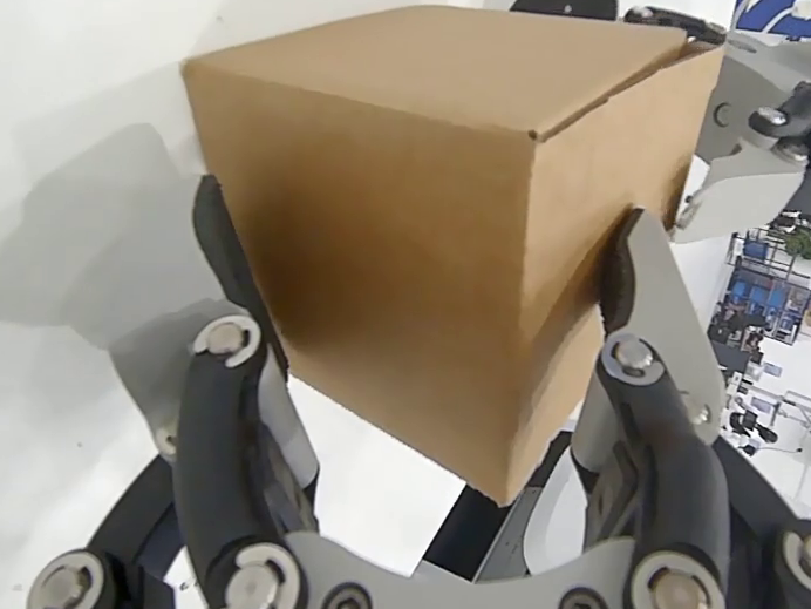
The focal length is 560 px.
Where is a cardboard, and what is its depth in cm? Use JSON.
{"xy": [428, 181], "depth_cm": 9.1}
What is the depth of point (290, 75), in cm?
10.1
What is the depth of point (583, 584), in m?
0.063
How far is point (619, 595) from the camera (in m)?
0.062
